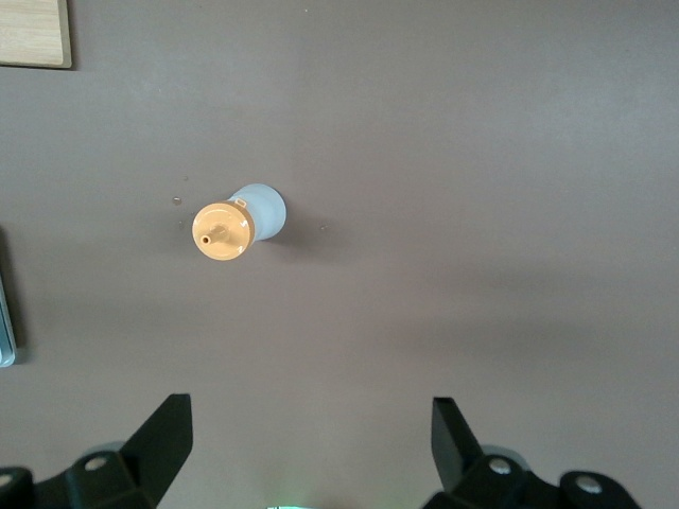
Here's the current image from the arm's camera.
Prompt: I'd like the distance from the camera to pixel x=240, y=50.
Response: About 48.3 centimetres.

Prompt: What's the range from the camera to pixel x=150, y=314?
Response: The camera is 56.0 centimetres from pixel x=150, y=314.

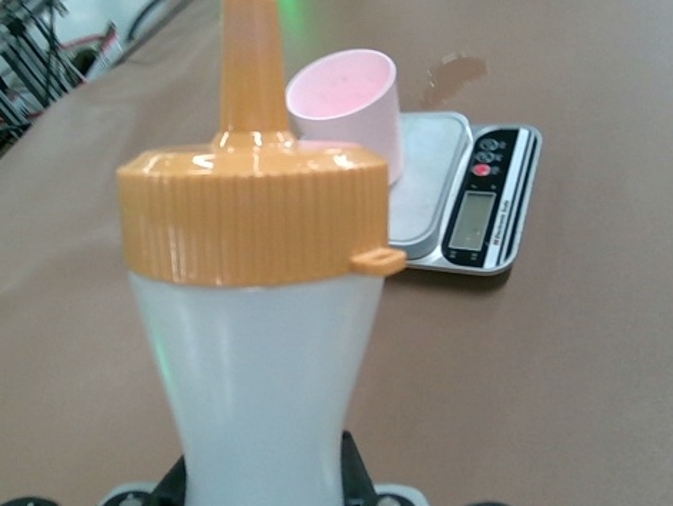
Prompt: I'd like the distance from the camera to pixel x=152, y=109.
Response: About 69.2 centimetres.

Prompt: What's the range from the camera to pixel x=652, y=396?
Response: The camera is 30.7 centimetres from pixel x=652, y=396.

